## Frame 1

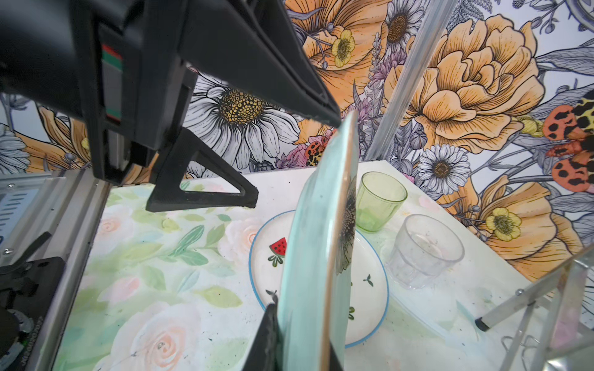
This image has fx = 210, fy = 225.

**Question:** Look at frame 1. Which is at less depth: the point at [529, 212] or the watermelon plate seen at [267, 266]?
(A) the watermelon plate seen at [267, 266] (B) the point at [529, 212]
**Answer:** (A)

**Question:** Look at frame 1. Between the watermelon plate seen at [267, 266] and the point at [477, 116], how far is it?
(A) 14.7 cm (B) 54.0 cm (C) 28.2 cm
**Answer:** (B)

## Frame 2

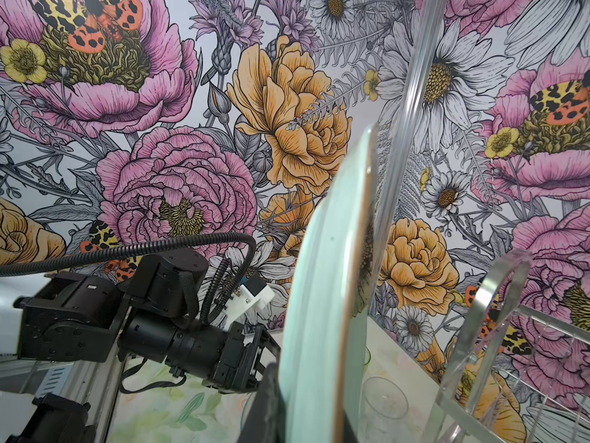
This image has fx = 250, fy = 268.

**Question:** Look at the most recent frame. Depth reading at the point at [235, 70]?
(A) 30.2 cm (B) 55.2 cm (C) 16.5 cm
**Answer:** (B)

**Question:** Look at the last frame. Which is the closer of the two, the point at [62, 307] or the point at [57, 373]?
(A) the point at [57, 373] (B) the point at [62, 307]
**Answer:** (B)

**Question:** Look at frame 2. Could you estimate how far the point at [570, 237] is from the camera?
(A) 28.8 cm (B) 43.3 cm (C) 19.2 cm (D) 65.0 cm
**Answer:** (B)

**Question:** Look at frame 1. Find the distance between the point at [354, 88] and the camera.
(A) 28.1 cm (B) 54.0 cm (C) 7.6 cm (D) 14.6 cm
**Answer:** (B)

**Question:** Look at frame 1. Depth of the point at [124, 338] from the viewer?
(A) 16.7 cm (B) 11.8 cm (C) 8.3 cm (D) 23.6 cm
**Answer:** (D)

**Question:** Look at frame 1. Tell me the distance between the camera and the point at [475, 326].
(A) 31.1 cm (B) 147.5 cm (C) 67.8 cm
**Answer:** (A)

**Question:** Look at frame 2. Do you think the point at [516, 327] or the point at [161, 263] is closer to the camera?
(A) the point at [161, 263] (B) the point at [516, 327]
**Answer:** (A)

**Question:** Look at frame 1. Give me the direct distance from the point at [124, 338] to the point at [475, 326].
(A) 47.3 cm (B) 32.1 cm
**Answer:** (A)

